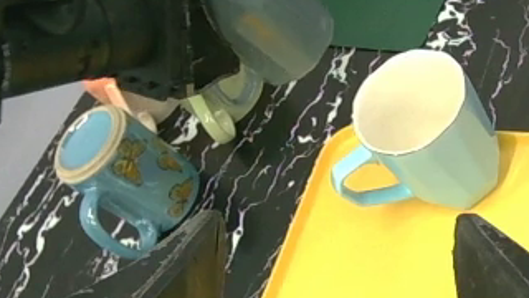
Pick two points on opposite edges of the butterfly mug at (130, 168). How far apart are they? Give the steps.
True size ≈ 10.4 cm
Opposite edges: (81, 219), (161, 138)
Apparent size = √((161 - 81)² + (219 - 138)²) = 114 px
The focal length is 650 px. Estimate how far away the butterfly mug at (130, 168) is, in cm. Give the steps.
Depth = focal length × true size / apparent size = 650 × 10.4 / 114 = 59.3 cm
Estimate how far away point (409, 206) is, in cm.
52.0
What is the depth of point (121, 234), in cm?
67.2
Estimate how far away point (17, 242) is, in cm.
75.2
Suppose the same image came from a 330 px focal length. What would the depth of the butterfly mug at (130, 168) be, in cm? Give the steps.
Depth = focal length × true size / apparent size = 330 × 10.4 / 114 = 30.1 cm
